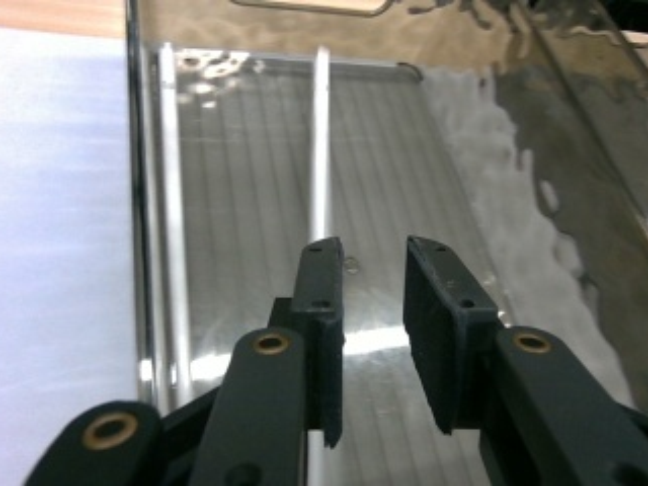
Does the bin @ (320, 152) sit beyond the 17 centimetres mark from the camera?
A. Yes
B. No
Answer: A
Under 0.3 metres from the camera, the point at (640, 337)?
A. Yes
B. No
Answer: A
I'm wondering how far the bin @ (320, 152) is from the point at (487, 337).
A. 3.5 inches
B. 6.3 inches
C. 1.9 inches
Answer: B
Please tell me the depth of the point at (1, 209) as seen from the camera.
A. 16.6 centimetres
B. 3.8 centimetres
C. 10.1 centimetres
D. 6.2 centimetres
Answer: A
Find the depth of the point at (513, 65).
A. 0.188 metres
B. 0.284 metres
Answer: A
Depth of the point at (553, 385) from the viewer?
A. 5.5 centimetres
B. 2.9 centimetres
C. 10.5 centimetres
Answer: A
